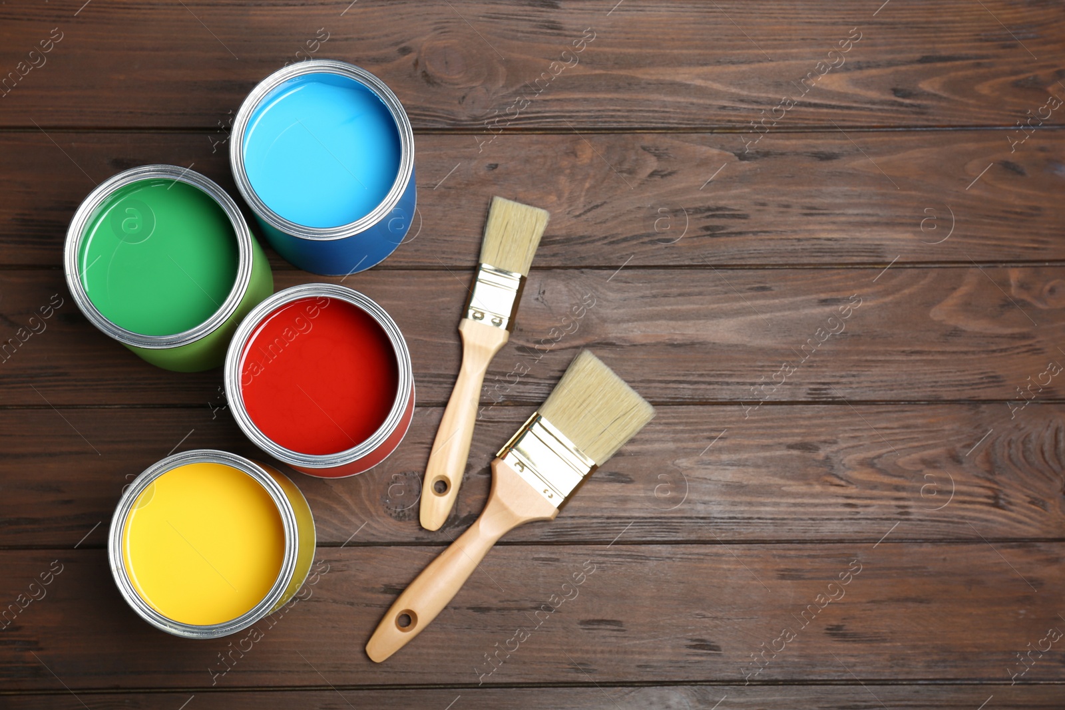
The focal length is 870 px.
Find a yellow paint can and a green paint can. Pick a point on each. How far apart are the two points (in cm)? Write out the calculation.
Yellow paint can: pixel (211, 542), depth ≈ 50.0 cm
Green paint can: pixel (165, 265), depth ≈ 51.1 cm
Gap in the image plane ≈ 16.3 cm
Depth gap = 51.1 − 50.0 = 1.1 cm
Straight-line distance = √(gap in the image plane² + depth gap²) = √(16.3² + 1.1²) = 16.3 cm
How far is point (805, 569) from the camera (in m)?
0.57
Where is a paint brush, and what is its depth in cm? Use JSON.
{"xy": [482, 344], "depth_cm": 56.0}
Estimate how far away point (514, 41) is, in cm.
59.0
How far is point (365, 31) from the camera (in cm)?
58.5
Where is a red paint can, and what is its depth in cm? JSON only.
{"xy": [321, 379], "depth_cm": 51.1}
